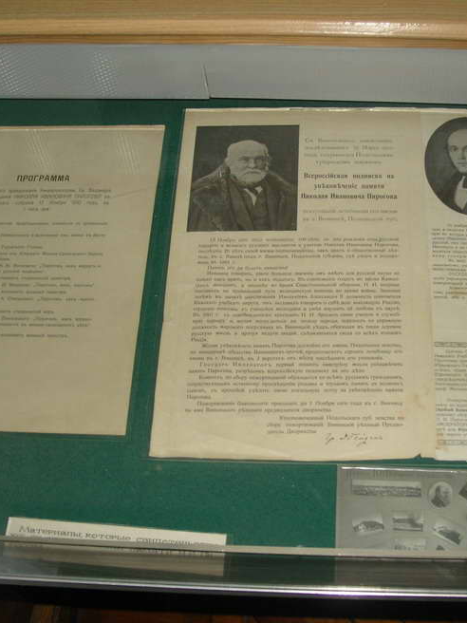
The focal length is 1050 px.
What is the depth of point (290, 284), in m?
0.883
